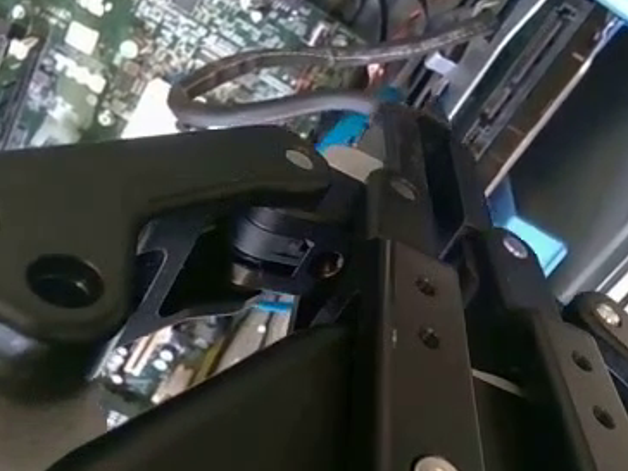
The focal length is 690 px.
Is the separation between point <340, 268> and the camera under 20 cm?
yep
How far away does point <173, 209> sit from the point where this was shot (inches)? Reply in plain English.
Point <173, 209> sits 3.6 in from the camera.
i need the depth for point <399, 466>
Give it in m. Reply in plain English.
Point <399, 466> appears at a camera distance of 0.067 m.
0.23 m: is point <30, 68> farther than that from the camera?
yep
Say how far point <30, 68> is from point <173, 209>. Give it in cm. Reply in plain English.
Point <30, 68> and point <173, 209> sit about 29.6 cm from each other.
